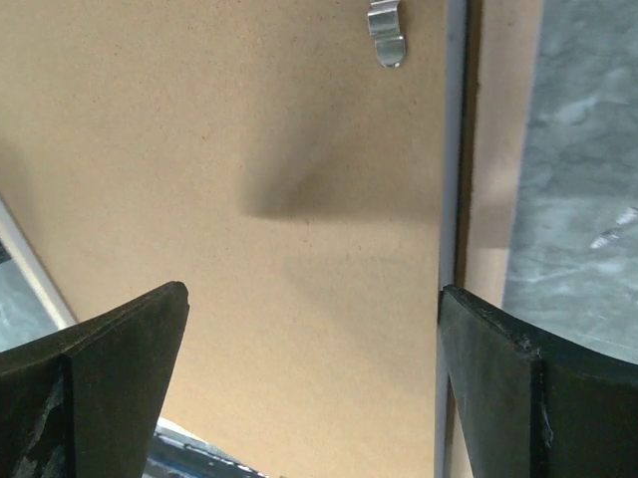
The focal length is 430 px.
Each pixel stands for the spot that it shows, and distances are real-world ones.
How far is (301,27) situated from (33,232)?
262mm

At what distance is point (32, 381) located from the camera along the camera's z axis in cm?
7.3

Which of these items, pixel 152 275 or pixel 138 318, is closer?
pixel 138 318

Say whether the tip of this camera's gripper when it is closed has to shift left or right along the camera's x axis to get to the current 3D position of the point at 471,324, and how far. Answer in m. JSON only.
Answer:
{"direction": "right", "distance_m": 0.042}

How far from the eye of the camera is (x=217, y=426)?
34.6 centimetres

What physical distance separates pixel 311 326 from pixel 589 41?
167 millimetres

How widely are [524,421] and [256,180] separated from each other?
138 millimetres

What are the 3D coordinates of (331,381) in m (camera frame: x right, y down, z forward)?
(0.007, 0.081, 0.245)

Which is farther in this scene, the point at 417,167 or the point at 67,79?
the point at 67,79

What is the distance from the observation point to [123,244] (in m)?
0.26

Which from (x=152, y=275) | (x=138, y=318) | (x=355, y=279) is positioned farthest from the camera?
(x=152, y=275)

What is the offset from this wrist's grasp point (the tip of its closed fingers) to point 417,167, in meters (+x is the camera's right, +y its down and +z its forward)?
(0.037, -0.043, 0.001)

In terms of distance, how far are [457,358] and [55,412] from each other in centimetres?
10.0

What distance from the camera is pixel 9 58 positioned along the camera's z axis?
0.21 metres

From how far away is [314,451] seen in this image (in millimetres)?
299

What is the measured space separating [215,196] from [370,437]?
17.0 centimetres

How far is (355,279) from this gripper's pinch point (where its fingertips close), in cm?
4.7

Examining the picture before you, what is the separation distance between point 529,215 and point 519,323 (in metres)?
0.08

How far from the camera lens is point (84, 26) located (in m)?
0.18

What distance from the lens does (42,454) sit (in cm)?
7.5

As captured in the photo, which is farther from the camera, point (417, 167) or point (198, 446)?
point (198, 446)

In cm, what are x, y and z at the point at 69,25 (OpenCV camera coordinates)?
(-10.7, -9.2, 18.6)

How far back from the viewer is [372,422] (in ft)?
0.82

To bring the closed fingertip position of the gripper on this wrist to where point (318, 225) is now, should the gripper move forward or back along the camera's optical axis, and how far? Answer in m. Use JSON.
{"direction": "forward", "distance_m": 0.036}

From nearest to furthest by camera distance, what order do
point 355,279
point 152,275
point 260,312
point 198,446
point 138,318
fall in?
1. point 138,318
2. point 355,279
3. point 260,312
4. point 152,275
5. point 198,446

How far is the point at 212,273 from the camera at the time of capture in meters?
0.24

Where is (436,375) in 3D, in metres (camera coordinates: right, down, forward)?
(0.056, 0.065, 0.205)
